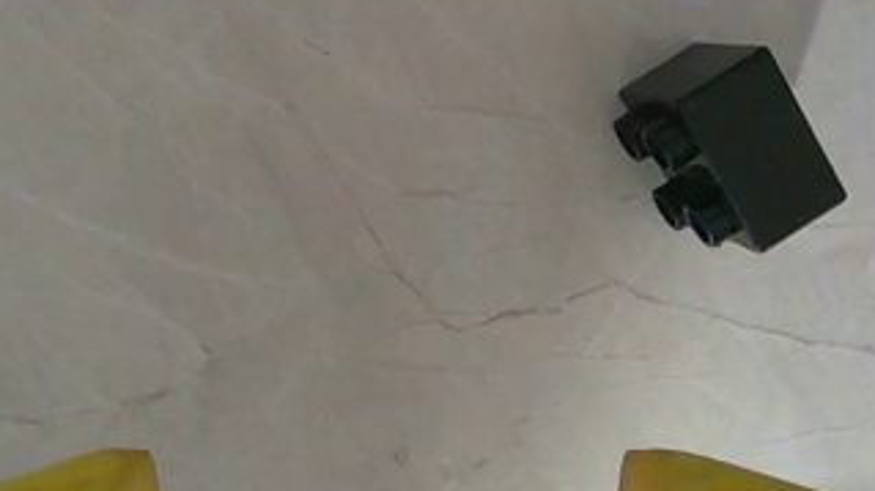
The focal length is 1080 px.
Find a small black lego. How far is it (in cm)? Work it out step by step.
Position in the image: (714, 113)
Endpoints: (674, 59), (778, 243)
Apparent size = sqrt((778 - 674)^2 + (243 - 59)^2) = 211 px
Actual size: about 3.9 cm
Depth = focal length * actual size / apparent size = 1080 * 3.9 / 211 = 20.0 cm
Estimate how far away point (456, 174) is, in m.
0.21
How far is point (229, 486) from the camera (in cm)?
21.1
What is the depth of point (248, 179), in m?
0.21
